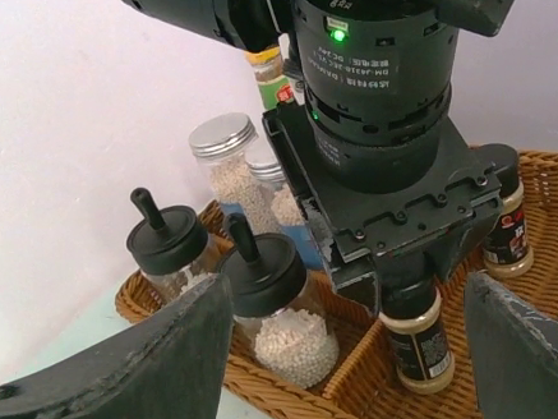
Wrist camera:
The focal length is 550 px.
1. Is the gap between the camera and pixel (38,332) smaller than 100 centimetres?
Yes
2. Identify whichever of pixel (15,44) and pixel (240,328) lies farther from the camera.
pixel (15,44)
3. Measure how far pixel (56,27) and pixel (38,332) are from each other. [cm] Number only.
32.2
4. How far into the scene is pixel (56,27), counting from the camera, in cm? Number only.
59.8
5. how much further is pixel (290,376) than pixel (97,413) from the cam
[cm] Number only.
33.3
